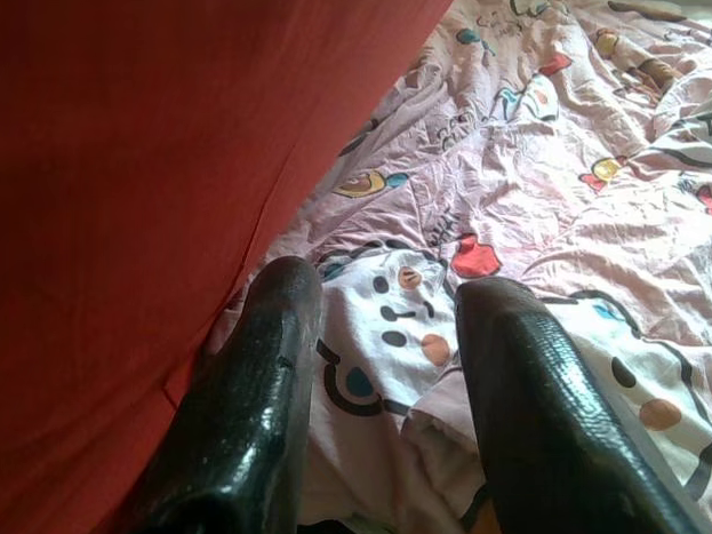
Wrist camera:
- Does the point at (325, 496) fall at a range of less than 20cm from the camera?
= no
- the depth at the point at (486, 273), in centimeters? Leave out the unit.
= 49.2
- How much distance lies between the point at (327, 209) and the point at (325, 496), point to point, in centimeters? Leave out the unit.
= 30.9
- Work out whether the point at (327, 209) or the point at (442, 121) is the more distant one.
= point at (442, 121)
